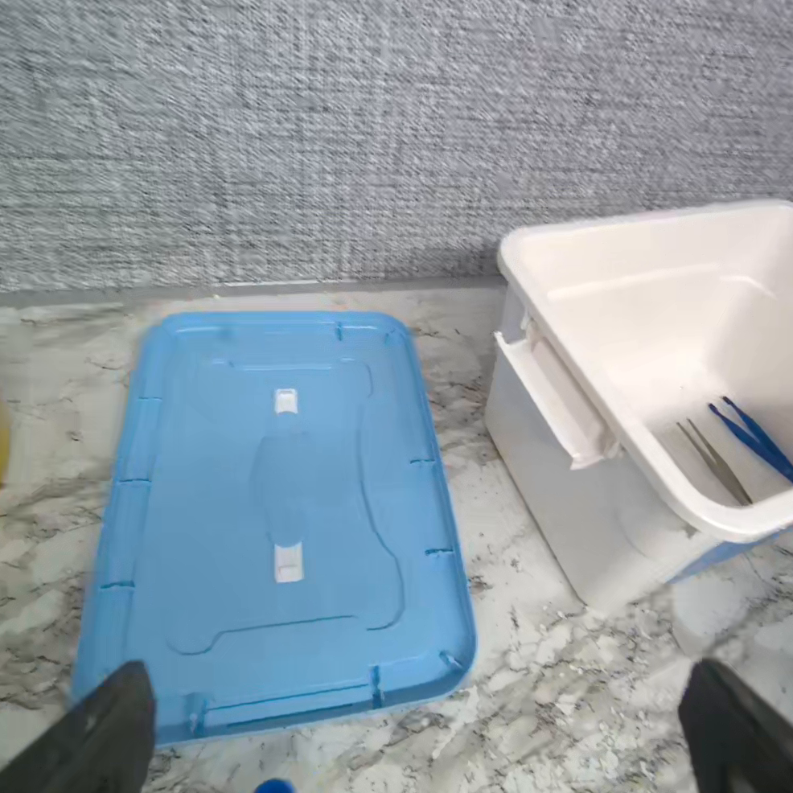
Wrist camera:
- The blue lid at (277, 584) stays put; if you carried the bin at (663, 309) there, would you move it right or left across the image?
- left
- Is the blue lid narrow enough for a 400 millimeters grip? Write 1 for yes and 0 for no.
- 1
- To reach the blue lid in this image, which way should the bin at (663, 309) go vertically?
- down
